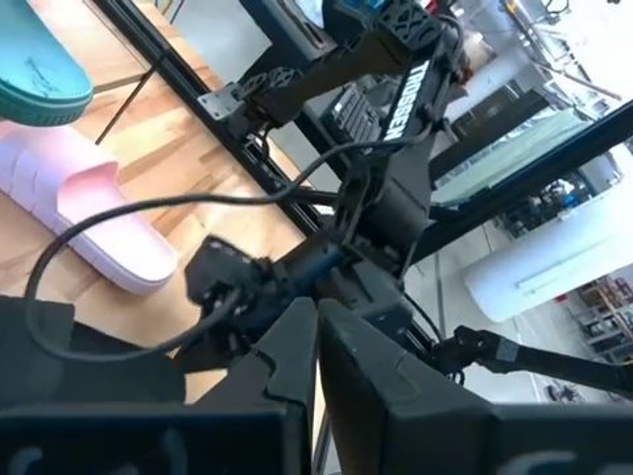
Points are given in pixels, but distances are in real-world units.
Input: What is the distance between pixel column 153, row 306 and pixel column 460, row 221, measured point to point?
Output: 0.564 m.
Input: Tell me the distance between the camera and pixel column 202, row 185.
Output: 0.629 m.
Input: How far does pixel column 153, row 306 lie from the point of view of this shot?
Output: 0.441 m.
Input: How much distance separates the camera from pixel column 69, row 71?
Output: 0.275 m.
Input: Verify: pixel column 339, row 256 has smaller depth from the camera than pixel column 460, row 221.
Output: Yes.
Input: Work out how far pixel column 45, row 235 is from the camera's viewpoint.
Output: 0.385 m.
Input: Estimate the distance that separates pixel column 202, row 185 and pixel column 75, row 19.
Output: 0.309 m.
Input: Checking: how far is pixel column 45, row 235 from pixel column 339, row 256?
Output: 0.280 m.
